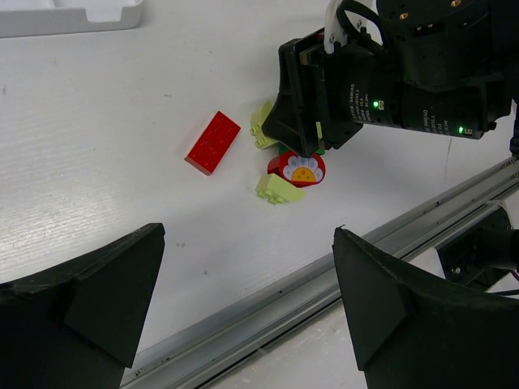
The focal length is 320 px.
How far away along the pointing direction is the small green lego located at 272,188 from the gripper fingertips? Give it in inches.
Around 5.9in forward.

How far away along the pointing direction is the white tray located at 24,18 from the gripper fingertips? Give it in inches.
Around 8.2in forward.

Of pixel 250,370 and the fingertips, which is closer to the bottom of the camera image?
Pixel 250,370 is nearer the bottom of the camera image than the fingertips.

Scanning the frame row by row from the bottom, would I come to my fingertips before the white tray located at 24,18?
Yes.

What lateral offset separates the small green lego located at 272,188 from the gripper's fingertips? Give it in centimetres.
Just about 1.9cm right.

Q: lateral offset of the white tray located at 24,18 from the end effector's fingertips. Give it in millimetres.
Probably 198mm left.

